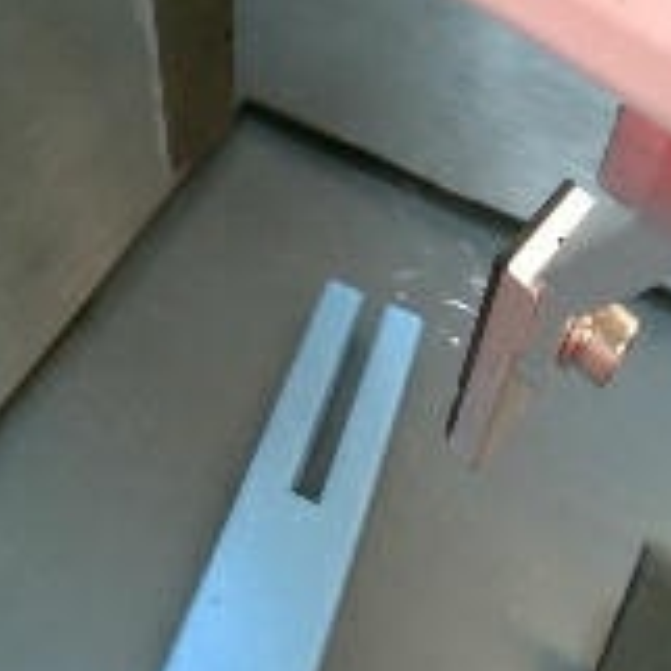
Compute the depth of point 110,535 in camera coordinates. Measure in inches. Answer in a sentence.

The distance from the camera to point 110,535 is 8.3 in.

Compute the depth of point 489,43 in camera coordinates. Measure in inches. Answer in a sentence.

The distance from the camera to point 489,43 is 11.9 in.

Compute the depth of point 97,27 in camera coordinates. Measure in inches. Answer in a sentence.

The distance from the camera to point 97,27 is 10.6 in.

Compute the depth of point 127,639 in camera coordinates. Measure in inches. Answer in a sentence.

The distance from the camera to point 127,639 is 7.6 in.

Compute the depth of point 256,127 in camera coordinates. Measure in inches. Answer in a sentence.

The distance from the camera to point 256,127 is 13.2 in.

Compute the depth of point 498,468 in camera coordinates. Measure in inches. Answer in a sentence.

The distance from the camera to point 498,468 is 9.5 in.

